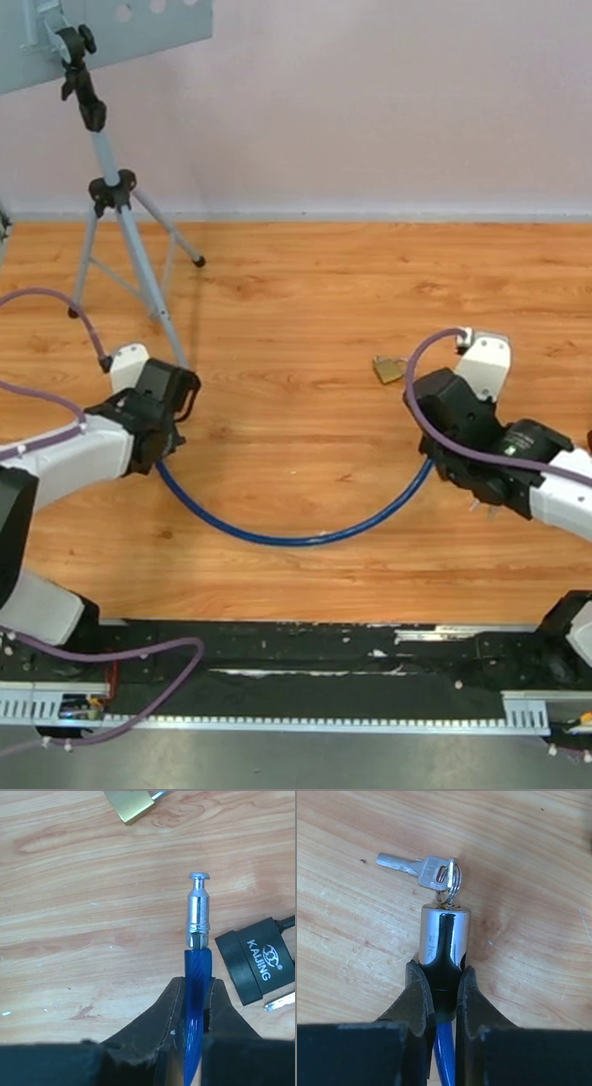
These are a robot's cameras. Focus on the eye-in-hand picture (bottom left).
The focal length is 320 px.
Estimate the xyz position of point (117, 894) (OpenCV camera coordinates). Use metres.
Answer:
(-0.024, -0.038, 0.285)

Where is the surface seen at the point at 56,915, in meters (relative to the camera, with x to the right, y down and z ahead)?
(-0.078, -0.020, 0.301)

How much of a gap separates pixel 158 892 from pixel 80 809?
0.104 m

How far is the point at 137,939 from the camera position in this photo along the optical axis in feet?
0.915

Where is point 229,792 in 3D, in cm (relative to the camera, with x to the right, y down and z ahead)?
(6.9, -12.3, 26.2)

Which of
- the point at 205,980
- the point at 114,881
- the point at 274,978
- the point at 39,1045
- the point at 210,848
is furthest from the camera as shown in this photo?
the point at 114,881

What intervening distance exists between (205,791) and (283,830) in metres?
0.074

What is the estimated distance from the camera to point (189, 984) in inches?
5.09

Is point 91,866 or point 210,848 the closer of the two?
point 210,848

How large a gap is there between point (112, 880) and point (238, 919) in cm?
11.5

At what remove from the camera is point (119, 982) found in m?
0.282

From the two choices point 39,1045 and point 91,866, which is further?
point 91,866

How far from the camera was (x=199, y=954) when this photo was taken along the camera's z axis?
5.24 inches

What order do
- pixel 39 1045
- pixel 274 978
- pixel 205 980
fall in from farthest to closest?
1. pixel 274 978
2. pixel 205 980
3. pixel 39 1045

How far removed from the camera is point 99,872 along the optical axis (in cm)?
29.1

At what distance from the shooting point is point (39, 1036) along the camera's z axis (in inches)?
11.84

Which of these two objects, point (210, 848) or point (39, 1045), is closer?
point (39, 1045)

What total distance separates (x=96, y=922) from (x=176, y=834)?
0.338 ft

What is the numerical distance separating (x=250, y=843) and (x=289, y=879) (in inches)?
1.75

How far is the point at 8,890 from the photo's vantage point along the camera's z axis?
0.315 metres

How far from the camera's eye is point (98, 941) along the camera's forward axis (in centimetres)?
28.9

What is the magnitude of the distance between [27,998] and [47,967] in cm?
3.4

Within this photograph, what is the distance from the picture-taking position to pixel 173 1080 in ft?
0.228
